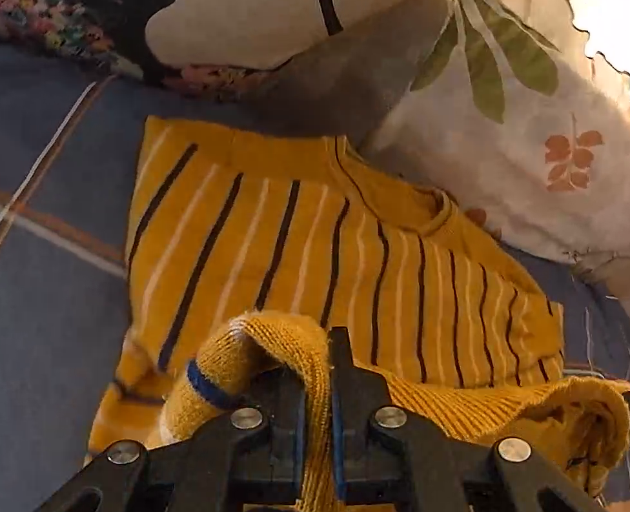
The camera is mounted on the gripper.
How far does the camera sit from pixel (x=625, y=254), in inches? About 17.6 in.
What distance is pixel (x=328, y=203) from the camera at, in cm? Around 28.9 cm.
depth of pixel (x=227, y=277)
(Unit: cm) 22.3 cm from the camera.
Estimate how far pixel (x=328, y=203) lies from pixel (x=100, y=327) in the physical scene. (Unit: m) Roughly 0.177 m.
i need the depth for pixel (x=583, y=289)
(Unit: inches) 18.8 in or so.
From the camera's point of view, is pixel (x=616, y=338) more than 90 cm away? No
